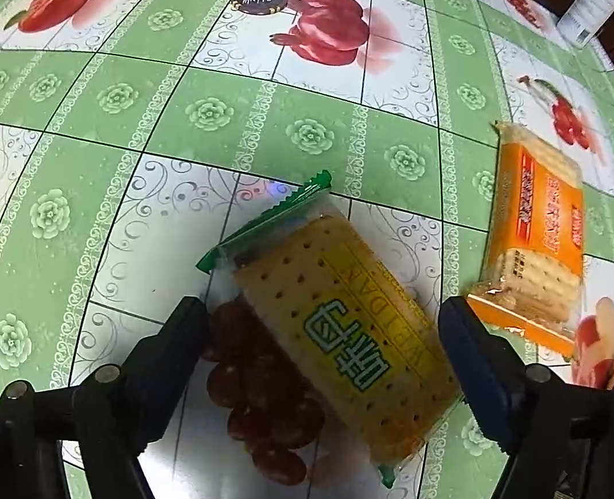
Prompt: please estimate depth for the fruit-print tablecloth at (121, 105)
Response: 0.145 metres

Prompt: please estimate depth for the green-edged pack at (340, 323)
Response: 0.112 metres

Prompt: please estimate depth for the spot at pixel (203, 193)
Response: 0.139 metres

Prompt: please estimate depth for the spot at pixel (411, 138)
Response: 0.170 metres

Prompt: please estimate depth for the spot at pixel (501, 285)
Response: 0.134 metres

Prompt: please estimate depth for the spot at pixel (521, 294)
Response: 0.133 metres

